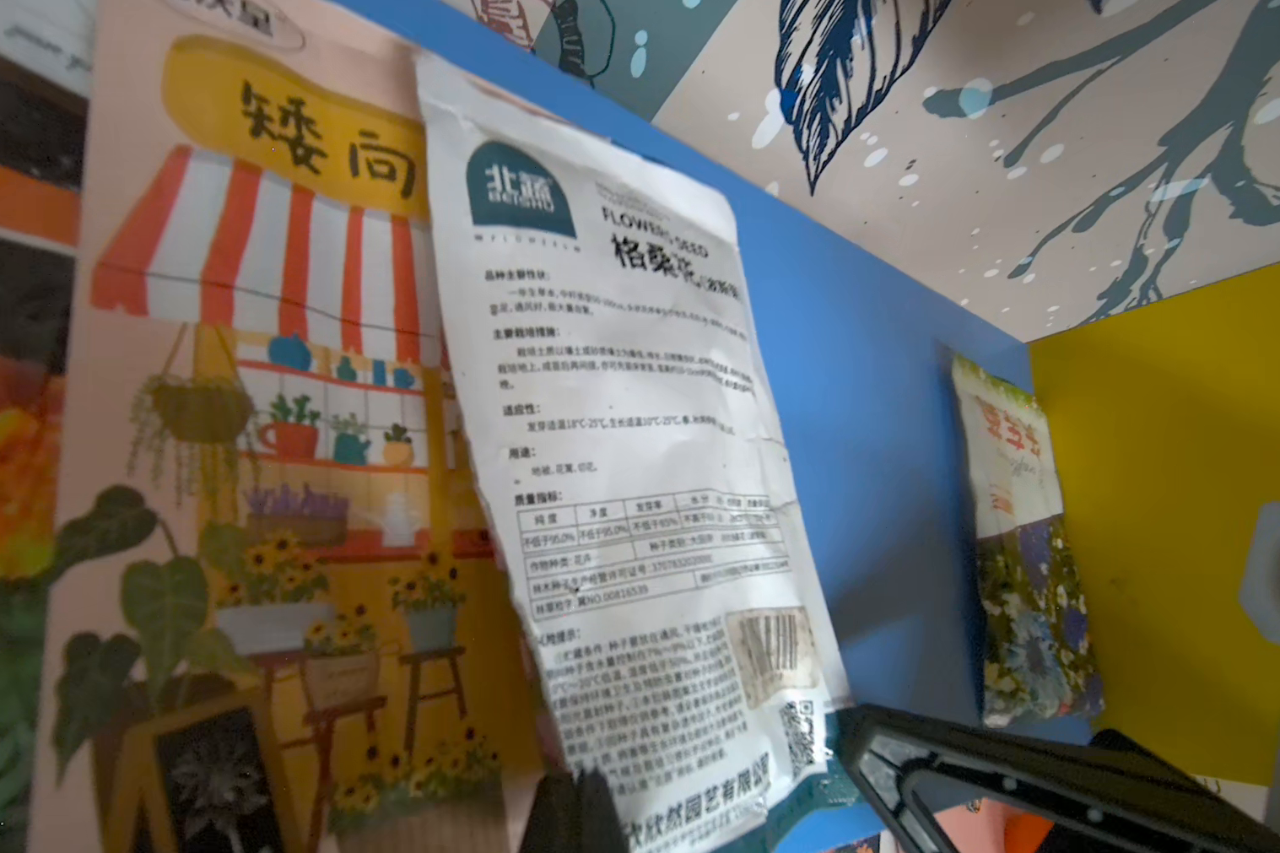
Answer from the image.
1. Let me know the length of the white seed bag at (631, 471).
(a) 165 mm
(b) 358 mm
a
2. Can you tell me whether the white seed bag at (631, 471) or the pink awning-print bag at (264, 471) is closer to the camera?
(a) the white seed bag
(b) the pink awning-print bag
b
